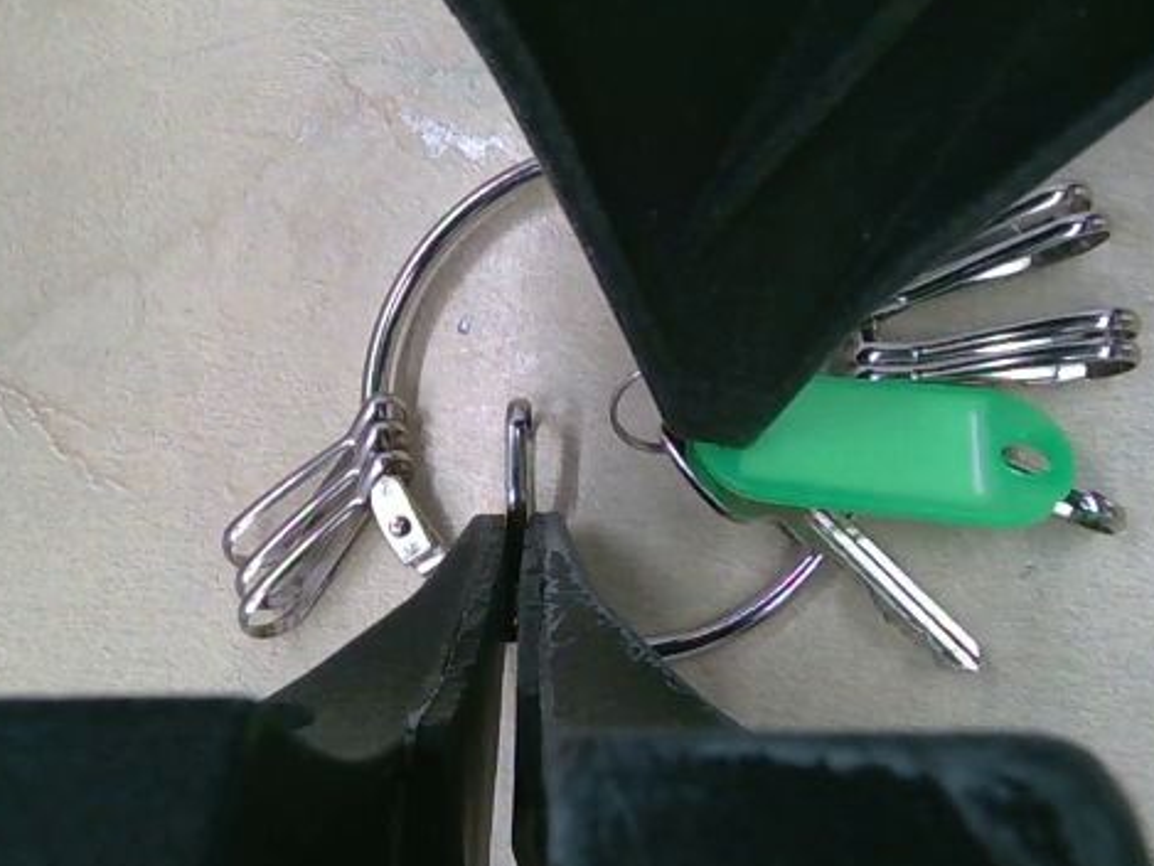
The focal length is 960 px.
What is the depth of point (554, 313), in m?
0.161
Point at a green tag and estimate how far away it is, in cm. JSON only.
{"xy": [862, 446], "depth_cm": 12.6}
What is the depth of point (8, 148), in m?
0.204
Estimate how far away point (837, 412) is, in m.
0.128
